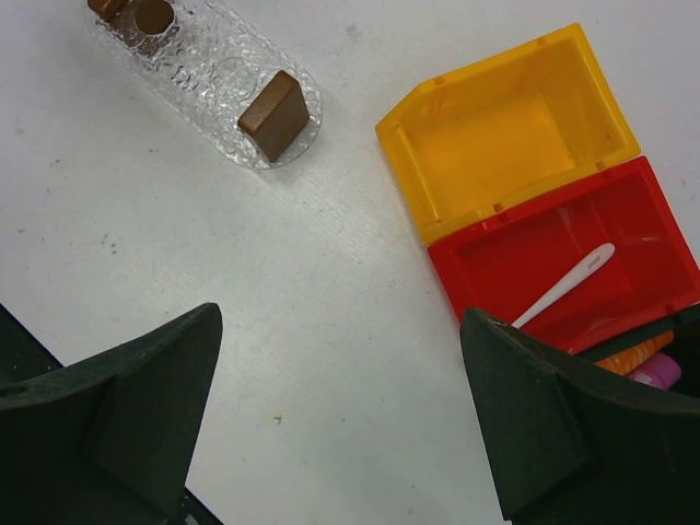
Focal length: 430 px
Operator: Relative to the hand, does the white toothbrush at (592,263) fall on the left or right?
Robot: right
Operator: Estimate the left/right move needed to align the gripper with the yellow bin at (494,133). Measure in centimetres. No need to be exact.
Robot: right 15 cm
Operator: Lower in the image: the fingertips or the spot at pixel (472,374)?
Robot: the spot at pixel (472,374)
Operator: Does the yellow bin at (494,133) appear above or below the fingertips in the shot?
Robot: above
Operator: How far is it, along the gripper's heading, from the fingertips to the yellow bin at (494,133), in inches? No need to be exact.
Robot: 11 in
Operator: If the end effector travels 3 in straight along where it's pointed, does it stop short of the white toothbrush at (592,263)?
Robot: yes
